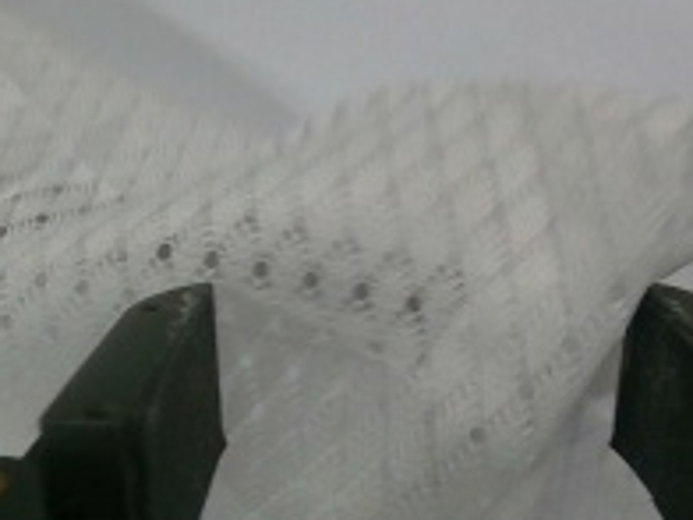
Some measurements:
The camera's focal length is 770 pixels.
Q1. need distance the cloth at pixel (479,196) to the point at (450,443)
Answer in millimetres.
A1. Looks like 43 mm.

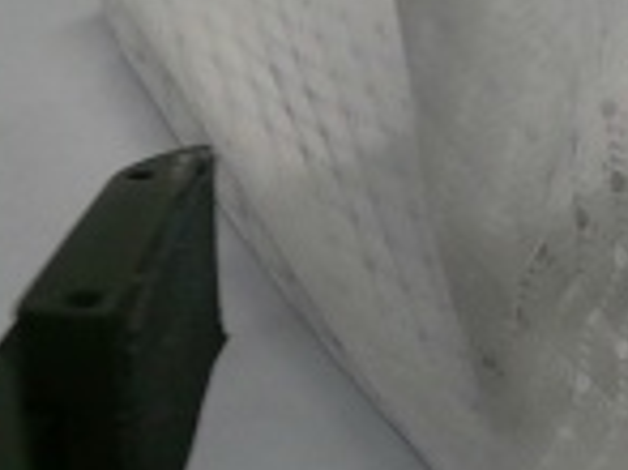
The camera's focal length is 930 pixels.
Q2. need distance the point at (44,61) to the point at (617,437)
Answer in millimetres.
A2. Looks like 117 mm.

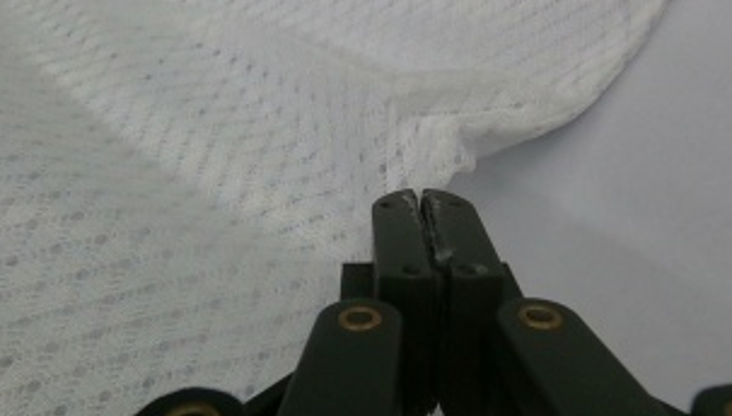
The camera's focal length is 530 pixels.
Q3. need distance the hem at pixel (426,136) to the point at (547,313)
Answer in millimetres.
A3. Looks like 57 mm.

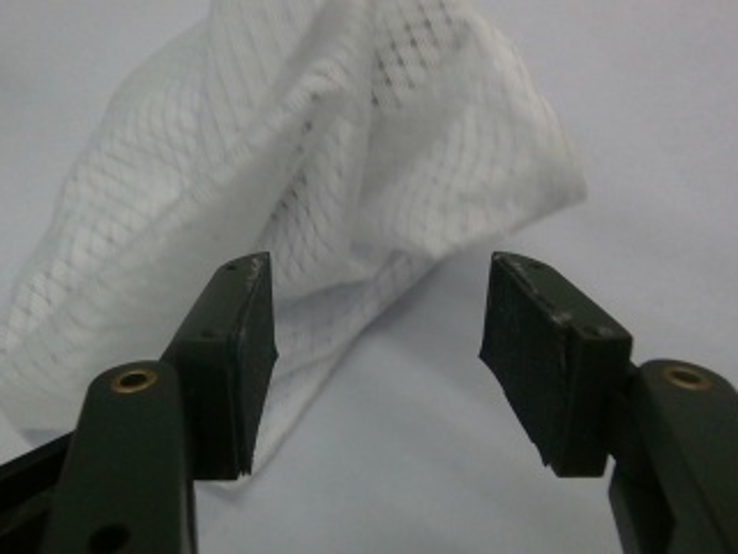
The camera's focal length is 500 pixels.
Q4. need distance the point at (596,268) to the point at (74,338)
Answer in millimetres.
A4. Looks like 173 mm.

